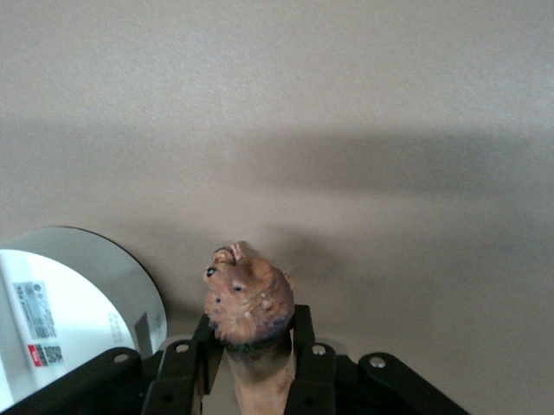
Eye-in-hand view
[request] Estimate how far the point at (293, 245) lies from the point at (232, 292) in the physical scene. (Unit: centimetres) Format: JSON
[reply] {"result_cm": 6.4}
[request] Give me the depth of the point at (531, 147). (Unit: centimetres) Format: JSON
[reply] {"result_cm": 16.2}
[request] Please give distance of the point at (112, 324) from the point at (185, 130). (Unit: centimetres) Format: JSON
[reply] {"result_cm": 10.5}
